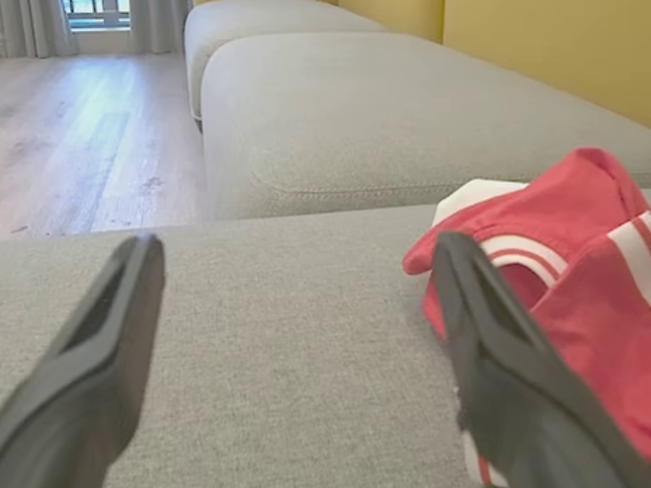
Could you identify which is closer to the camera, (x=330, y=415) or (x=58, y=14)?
(x=330, y=415)

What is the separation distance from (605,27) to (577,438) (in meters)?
1.12

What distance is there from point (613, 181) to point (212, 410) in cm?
19.4

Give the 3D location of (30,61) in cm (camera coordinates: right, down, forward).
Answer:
(-154.6, -96.0, 346.1)

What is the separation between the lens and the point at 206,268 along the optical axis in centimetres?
42.1

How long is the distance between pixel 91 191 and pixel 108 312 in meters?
1.69

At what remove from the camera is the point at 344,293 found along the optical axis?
15.11 inches

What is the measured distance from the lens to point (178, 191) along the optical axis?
5.547 feet

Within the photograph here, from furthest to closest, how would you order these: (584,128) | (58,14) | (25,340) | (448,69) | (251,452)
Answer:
(58,14)
(448,69)
(584,128)
(25,340)
(251,452)

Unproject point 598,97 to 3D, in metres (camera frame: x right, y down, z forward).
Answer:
(0.429, -0.231, 1.080)

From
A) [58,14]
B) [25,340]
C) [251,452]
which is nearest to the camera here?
[251,452]

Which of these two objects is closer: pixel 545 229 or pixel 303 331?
pixel 545 229

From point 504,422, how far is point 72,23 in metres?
4.06

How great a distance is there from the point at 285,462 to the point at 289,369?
0.187 ft

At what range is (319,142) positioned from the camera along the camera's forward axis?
770 mm

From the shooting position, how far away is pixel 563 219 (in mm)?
281

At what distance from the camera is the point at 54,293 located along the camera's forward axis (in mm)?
391

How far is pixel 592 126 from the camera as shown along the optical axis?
855 millimetres

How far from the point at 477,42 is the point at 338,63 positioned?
0.51 metres

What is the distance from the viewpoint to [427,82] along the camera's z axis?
1041mm

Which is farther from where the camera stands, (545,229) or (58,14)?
(58,14)

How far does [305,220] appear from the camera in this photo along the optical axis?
1.676 feet

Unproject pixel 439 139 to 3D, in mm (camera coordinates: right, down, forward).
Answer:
(129, -119, 776)
